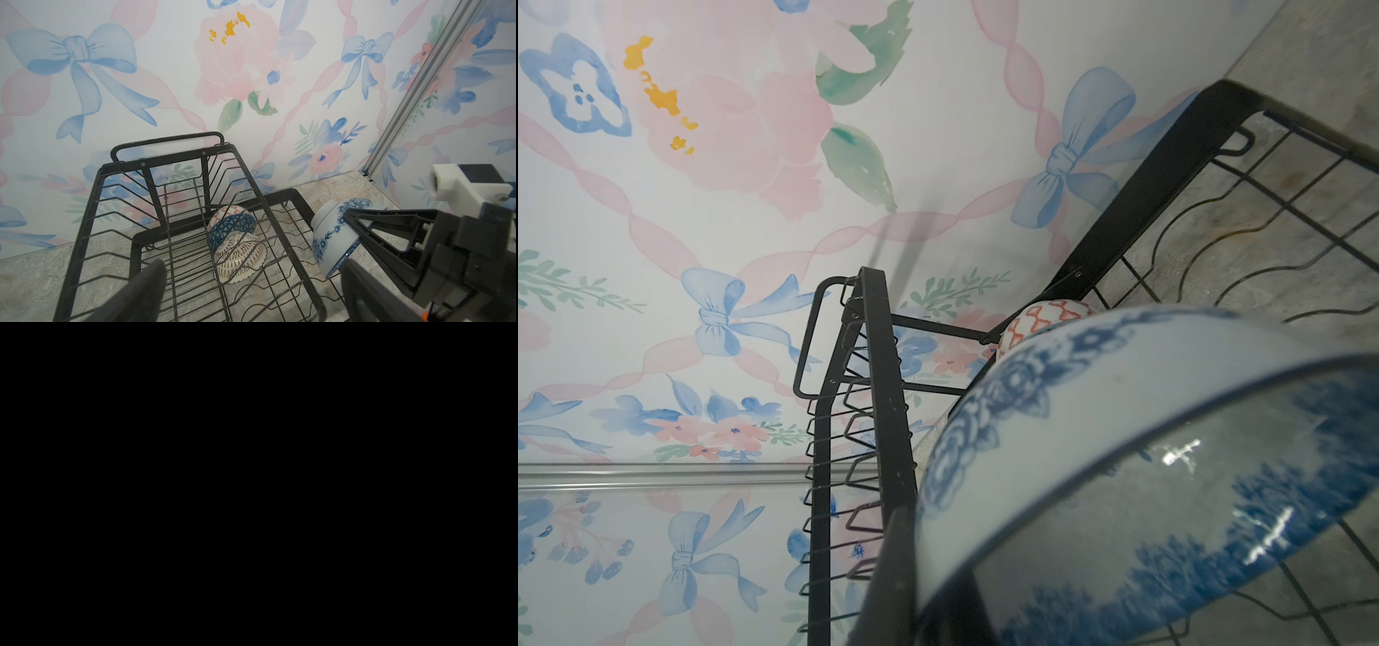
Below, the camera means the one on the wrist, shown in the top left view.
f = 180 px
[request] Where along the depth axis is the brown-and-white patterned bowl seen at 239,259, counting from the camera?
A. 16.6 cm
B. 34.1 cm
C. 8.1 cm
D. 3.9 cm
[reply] B
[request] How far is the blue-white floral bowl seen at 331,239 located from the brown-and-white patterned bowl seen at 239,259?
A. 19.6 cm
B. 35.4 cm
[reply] A
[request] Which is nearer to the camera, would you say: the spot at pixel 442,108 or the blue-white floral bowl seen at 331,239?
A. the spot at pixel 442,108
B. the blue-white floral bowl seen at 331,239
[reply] B
